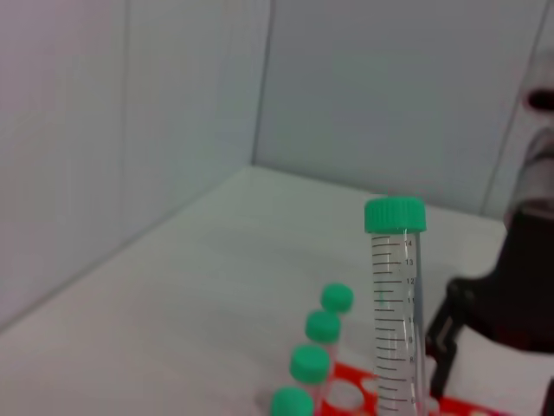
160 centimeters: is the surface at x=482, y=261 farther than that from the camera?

No

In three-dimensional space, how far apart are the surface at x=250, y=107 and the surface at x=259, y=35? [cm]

It comes to 10.5 centimeters.

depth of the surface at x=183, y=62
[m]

0.589 meters, roughly.

